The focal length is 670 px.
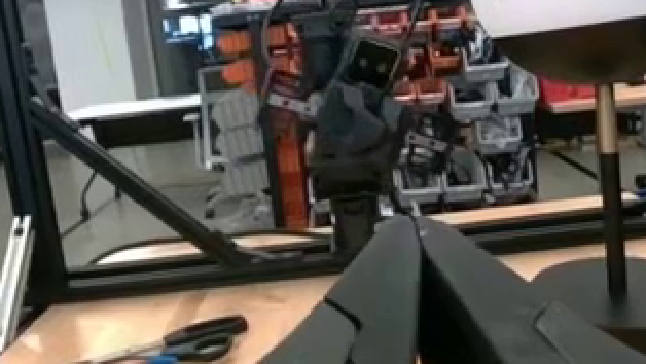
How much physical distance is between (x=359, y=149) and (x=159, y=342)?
0.27 metres

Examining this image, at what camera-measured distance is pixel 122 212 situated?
11.414ft

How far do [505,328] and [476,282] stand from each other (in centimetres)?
1.2

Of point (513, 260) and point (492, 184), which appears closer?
point (513, 260)

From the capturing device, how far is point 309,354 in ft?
0.21

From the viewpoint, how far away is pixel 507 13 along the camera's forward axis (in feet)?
1.60

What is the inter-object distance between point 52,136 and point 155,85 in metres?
4.31

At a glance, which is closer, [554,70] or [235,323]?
[554,70]

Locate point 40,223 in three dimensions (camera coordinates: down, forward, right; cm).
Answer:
(4.4, 75.9, -31.1)

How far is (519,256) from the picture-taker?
73.0cm

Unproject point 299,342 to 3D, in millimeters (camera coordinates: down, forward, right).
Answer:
(16, 68, -2)

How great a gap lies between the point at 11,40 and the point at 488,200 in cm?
167.1

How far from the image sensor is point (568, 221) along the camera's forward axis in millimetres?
773

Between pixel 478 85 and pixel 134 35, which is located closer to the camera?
pixel 478 85

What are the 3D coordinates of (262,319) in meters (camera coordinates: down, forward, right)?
(0.133, 0.670, -0.058)

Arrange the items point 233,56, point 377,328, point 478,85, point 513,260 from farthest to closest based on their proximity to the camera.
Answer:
1. point 233,56
2. point 478,85
3. point 513,260
4. point 377,328

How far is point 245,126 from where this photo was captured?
2636 mm

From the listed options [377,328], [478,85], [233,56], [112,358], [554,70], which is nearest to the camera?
[377,328]

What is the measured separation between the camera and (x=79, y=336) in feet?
2.24

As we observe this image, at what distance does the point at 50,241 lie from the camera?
766mm

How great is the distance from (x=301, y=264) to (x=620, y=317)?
0.35 m

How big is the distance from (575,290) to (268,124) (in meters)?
1.87

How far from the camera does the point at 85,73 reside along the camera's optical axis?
483.8cm
